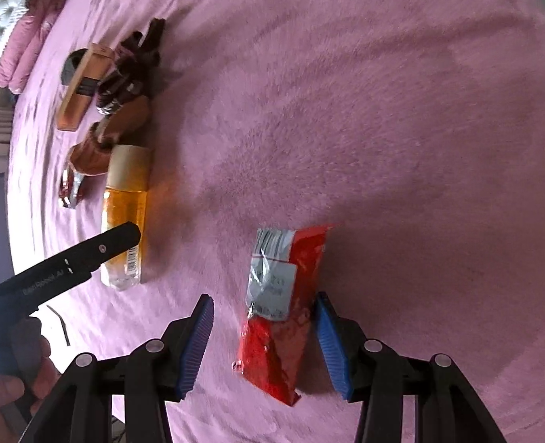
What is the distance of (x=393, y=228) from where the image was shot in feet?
0.360

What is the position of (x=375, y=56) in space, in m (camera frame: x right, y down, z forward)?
(0.057, -0.091, 0.106)

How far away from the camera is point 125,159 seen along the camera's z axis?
162 mm

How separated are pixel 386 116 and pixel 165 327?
22.5cm

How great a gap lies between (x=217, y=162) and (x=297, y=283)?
0.089 m

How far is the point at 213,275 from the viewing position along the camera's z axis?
0.515ft

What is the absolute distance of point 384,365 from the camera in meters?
0.065

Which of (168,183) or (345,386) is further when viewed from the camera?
(168,183)

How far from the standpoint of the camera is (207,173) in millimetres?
154

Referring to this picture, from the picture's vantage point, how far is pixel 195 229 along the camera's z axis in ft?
0.526

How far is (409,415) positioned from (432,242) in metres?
0.111

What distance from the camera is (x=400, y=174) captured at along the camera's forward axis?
0.107m

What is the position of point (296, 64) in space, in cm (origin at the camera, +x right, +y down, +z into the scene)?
(1.5, -9.3, 12.5)

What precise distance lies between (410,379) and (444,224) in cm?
7.3

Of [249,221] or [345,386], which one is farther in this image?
[249,221]

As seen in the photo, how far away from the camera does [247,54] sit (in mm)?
137

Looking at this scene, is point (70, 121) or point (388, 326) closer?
point (388, 326)
